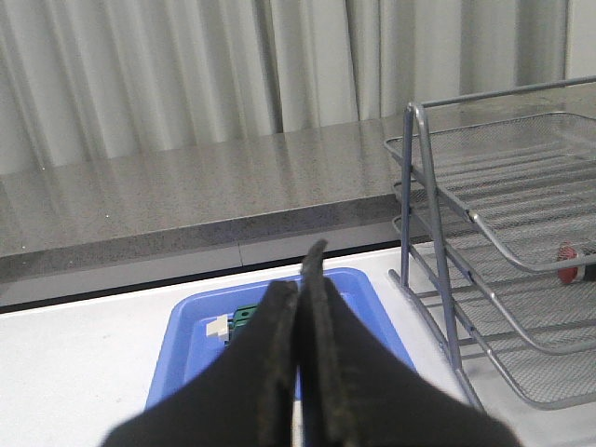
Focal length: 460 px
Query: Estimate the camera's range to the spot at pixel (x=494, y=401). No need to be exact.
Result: 43 cm.
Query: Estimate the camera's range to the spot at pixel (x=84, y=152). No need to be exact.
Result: 126 cm.
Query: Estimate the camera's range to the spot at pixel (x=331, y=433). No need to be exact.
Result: 6 cm.
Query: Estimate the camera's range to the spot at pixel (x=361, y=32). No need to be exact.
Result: 119 cm.
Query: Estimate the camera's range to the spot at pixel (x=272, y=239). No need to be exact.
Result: 73 cm.
